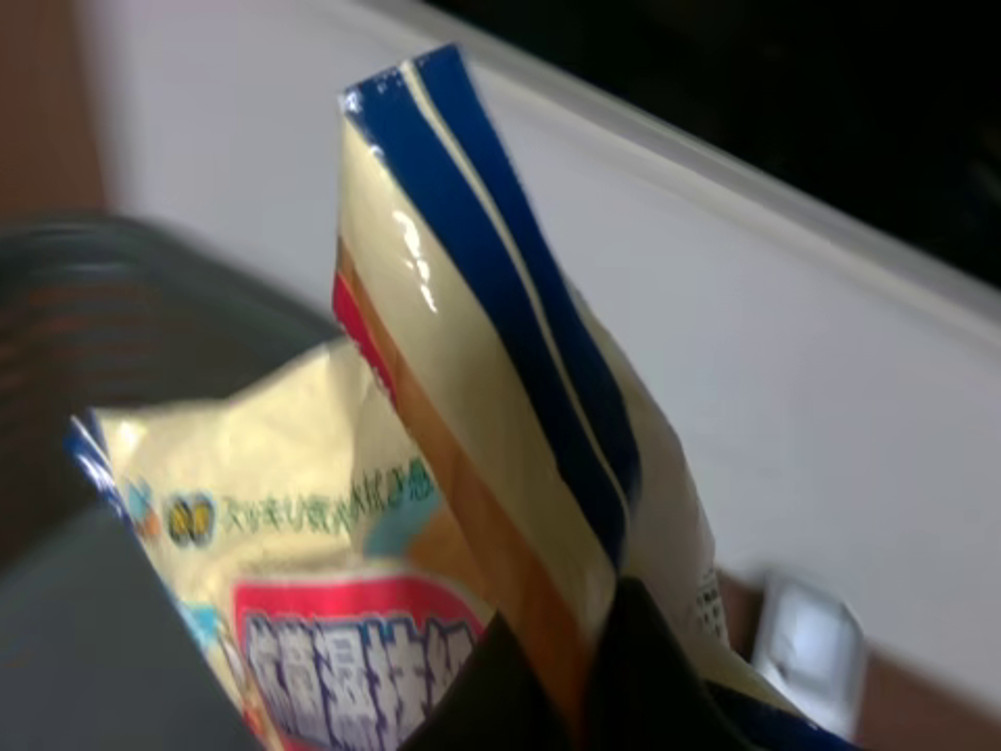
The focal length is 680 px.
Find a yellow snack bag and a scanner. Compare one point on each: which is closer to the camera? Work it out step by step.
Yellow snack bag: pixel (480, 418), depth ≈ 7.6 cm
Scanner: pixel (810, 651), depth ≈ 60.2 cm
Compare the depths: 7.6 < 60.2
Closer to the camera: yellow snack bag
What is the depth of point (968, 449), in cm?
52.5
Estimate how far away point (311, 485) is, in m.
0.15
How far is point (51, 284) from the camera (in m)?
0.38
